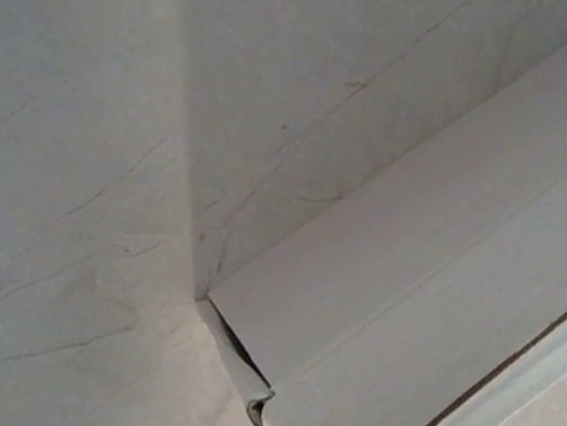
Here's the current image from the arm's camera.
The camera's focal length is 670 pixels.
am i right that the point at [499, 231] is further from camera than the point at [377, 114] no
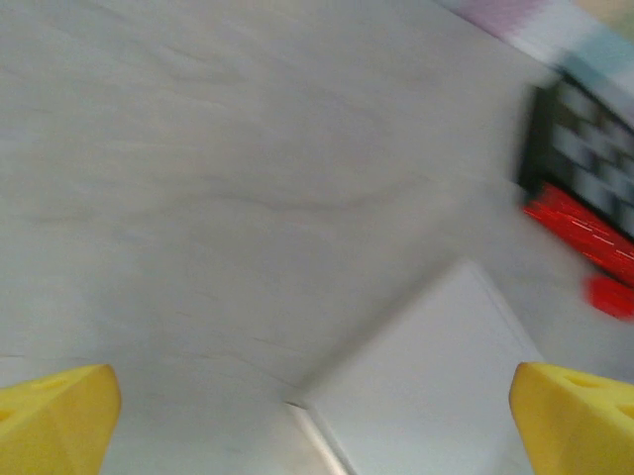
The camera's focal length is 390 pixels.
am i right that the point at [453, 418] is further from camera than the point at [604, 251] no
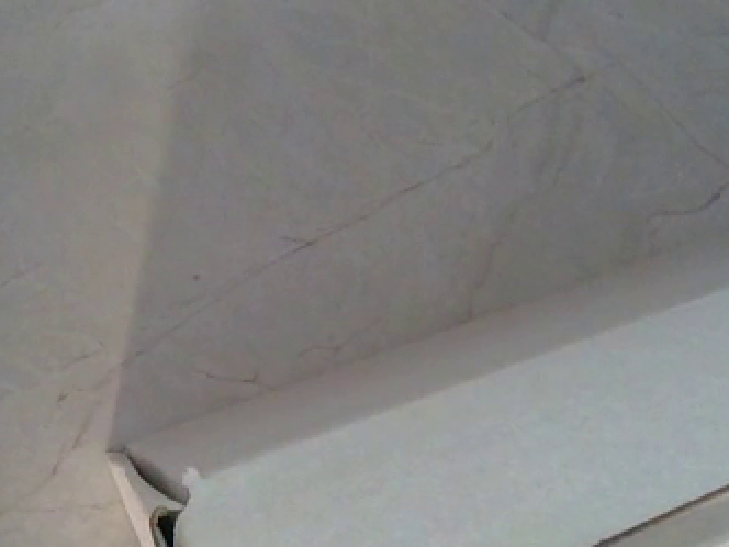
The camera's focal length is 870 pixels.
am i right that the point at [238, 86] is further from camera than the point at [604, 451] yes
